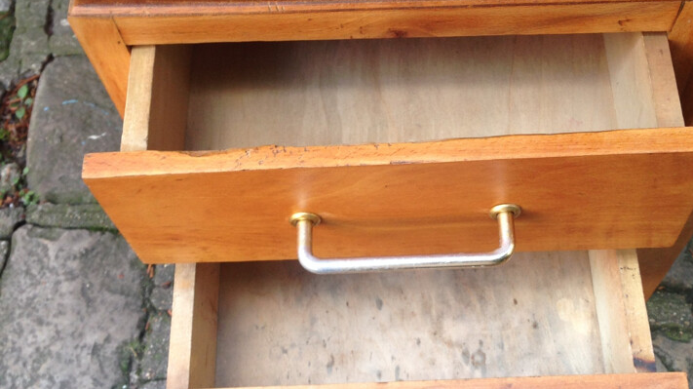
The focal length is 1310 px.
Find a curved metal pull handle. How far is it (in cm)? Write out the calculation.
Location: (406, 261)
Endpoints: (299, 255), (514, 244)
Size in pixels = √((514 - 299)² + (255 - 244)²) = 215 px
True size ≈ 12.0 cm
Depth = focal length · true size / size in pixels = 1310 · 12.0 / 215 = 73.1 cm
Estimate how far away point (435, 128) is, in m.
0.874
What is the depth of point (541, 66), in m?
0.886
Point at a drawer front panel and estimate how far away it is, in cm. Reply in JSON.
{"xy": [405, 196], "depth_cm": 72.7}
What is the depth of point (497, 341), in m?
0.862
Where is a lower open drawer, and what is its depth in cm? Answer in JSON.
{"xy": [408, 356], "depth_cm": 86.3}
